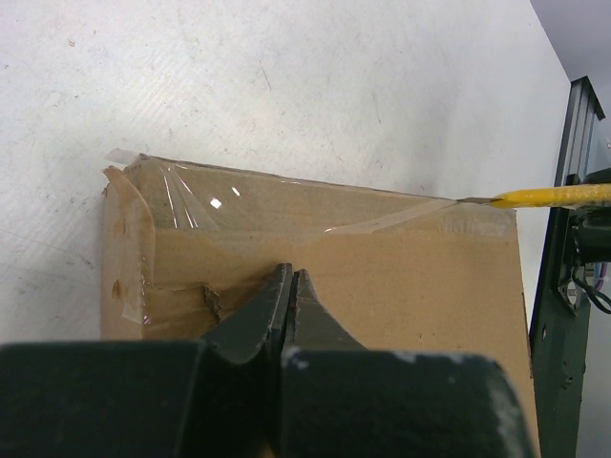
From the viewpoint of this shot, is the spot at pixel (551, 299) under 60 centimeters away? Yes
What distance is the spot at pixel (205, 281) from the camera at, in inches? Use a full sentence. In camera coordinates, the spot at pixel (205, 281) has a depth of 5.4 inches.
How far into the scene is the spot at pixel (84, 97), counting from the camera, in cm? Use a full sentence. Seen from the camera, the spot at pixel (84, 97) lies at a depth of 16.5 centimeters.
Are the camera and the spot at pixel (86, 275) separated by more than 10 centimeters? Yes
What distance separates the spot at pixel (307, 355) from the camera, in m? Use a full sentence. The range from the camera to the spot at pixel (307, 355) is 0.033 meters.
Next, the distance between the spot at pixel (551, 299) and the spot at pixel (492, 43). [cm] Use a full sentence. The spot at pixel (551, 299) and the spot at pixel (492, 43) are 30.7 centimeters apart.
